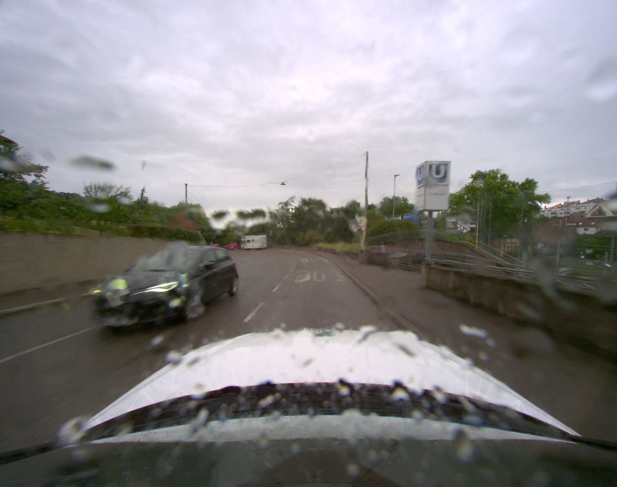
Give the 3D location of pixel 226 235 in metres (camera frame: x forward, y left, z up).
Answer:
(57.68, 21.71, 1.72)

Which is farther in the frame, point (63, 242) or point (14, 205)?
point (14, 205)

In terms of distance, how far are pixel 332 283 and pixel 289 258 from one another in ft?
50.8

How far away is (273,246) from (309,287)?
42.7 metres

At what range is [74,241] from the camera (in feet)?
28.3

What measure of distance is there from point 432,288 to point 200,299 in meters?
6.37

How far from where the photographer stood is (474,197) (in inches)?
1899

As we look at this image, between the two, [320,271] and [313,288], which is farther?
[320,271]

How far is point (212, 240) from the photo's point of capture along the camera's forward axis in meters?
58.1

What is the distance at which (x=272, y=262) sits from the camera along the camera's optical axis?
19813 mm

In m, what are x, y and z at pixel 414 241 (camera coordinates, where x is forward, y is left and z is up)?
(20.19, -8.87, 0.01)

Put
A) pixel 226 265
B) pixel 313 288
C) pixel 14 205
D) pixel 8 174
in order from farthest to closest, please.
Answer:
pixel 8 174 > pixel 14 205 > pixel 313 288 > pixel 226 265

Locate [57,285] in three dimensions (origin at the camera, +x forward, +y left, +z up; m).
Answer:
(7.96, 8.80, -1.49)

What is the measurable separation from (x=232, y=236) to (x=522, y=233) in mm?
51475

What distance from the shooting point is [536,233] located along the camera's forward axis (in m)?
19.1

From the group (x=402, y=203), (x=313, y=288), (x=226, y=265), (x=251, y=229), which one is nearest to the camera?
(x=226, y=265)

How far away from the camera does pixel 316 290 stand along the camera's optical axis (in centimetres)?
755

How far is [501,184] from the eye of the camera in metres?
45.2

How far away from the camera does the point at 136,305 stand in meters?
4.44

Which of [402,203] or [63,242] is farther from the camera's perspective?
[402,203]

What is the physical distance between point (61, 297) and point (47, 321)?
2.47 m

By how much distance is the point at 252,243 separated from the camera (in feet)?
157

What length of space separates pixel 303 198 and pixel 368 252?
32302 mm
